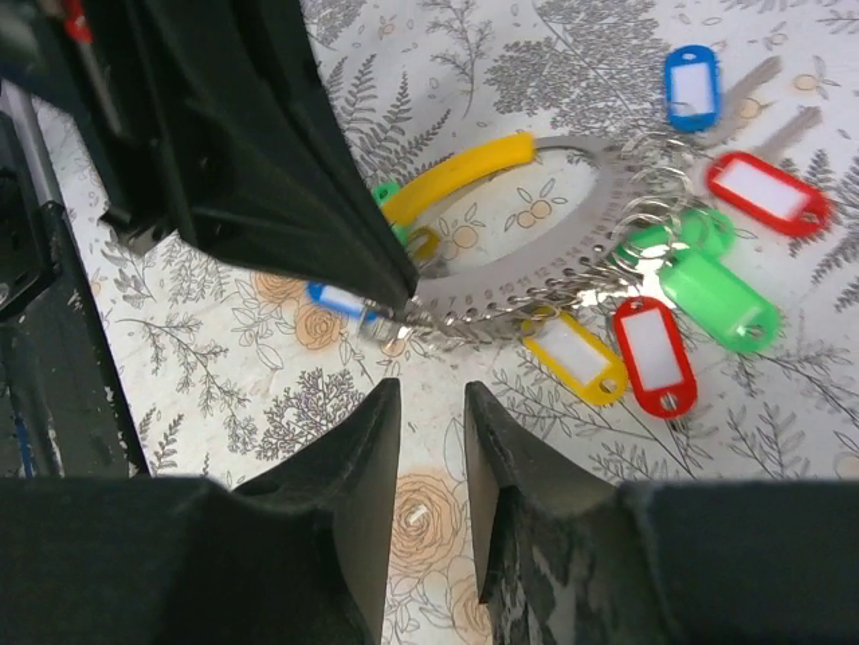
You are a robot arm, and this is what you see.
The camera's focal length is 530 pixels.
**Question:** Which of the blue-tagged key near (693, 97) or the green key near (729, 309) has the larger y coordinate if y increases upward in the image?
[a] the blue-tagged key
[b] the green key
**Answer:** a

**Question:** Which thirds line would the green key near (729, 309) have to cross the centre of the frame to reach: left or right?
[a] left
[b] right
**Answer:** a

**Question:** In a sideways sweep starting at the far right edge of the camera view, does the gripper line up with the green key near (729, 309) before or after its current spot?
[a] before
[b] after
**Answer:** a

